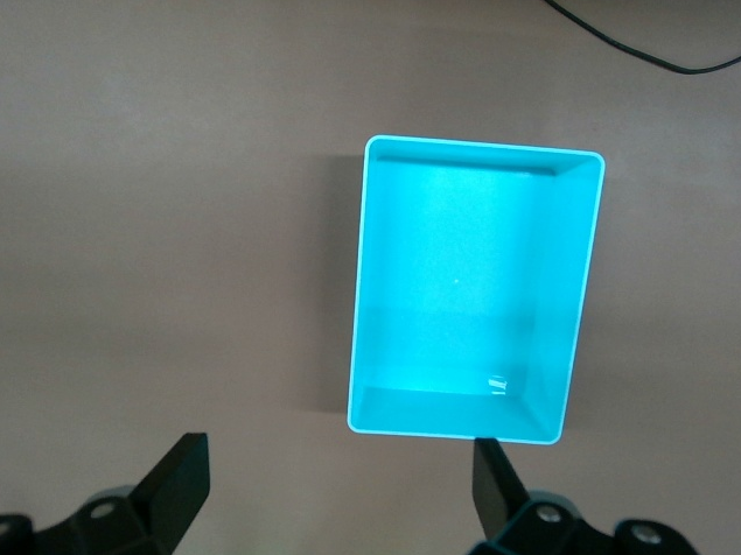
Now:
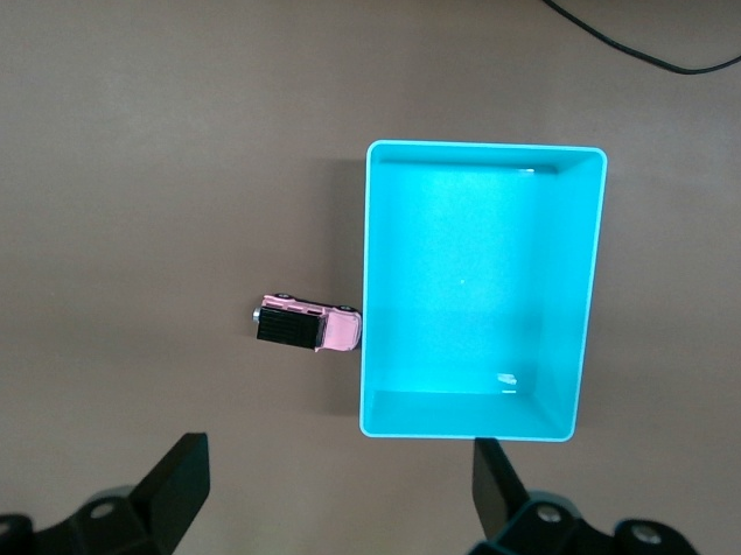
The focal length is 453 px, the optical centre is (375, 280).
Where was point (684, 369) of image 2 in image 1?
[678, 371]
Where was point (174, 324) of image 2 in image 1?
[168, 320]
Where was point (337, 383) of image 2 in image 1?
[331, 380]
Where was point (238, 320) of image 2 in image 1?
[236, 319]
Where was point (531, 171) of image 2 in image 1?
[529, 173]
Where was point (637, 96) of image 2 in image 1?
[637, 97]
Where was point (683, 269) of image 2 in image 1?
[679, 273]
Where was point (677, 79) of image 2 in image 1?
[678, 81]
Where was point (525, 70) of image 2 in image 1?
[524, 69]
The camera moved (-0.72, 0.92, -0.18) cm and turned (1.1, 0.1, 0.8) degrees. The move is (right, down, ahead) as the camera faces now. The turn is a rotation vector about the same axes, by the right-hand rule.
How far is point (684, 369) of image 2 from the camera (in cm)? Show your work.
In image 1: (678, 371)
Lens distortion: small
Corrected for the turn = (678, 371) rotated by (-1.1, -0.1, -0.8) degrees = (679, 376)
Parallax in y = 376 − 369 = 7 px, too small to triangulate
Estimated depth ≈ 59.6 cm
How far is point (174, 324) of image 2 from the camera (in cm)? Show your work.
In image 1: (168, 320)
Lens distortion: small
Corrected for the turn = (168, 320) rotated by (-1.1, -0.1, -0.8) degrees = (167, 332)
Parallax in y = 332 − 324 = 8 px, too small to triangulate
Estimated depth ≈ 58.8 cm
